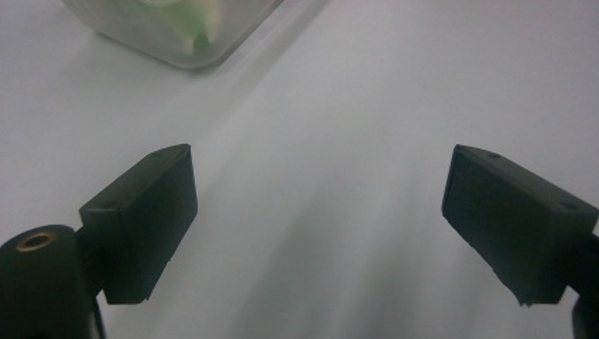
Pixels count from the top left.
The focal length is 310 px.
Range to the spot at (x=571, y=115)?
(A) 22 centimeters (B) 15 centimeters (C) 10 centimeters (D) 33 centimeters
B
How far are the spot at (x=488, y=141) and the spot at (x=12, y=212) from each other?
(A) 24 centimeters (B) 51 centimeters
A
What's the camera depth reading for the spot at (x=478, y=45)?
(A) 5 centimeters (B) 11 centimeters (C) 18 centimeters (D) 7 centimeters
C
Which one is less deep in the scene, the spot at (x=488, y=141) or the spot at (x=472, y=260)?
(A) the spot at (x=472, y=260) (B) the spot at (x=488, y=141)
A
The spot at (x=12, y=212): less than 40 centimeters from camera?
(A) Yes (B) No
A
How far from the camera would you say the spot at (x=184, y=178) is?
(A) 10 centimeters (B) 19 centimeters
A
Please report the distance between the lens and the spot at (x=572, y=146).
(A) 8 centimeters (B) 24 centimeters (C) 14 centimeters (D) 41 centimeters
C
